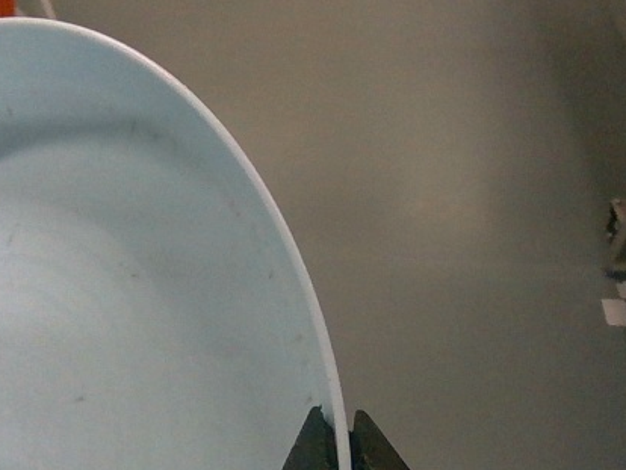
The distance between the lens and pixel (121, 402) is 11.9 centimetres.
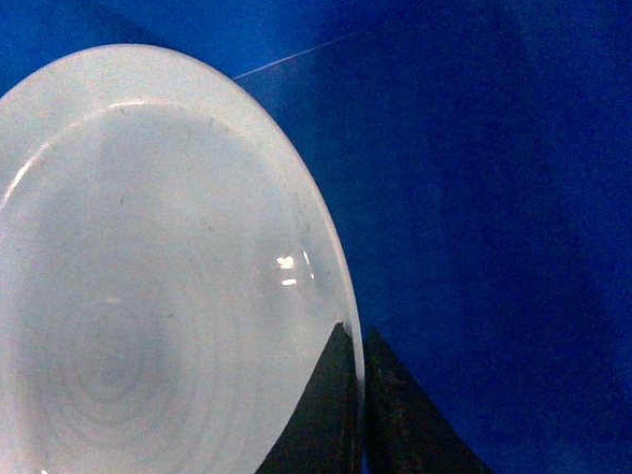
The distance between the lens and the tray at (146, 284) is 13.3 centimetres.
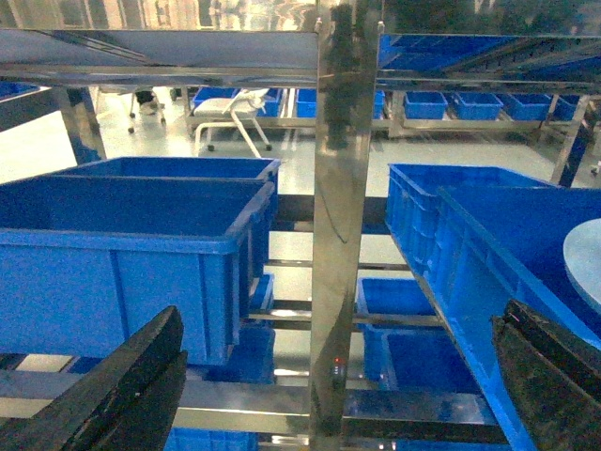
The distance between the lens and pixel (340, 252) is 30.1 centimetres.
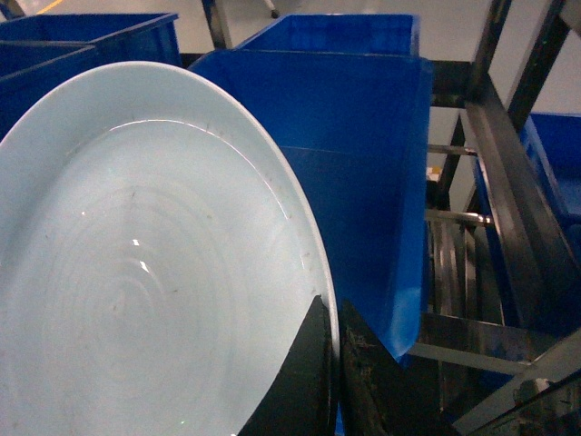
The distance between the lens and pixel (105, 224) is 14.6 centimetres.
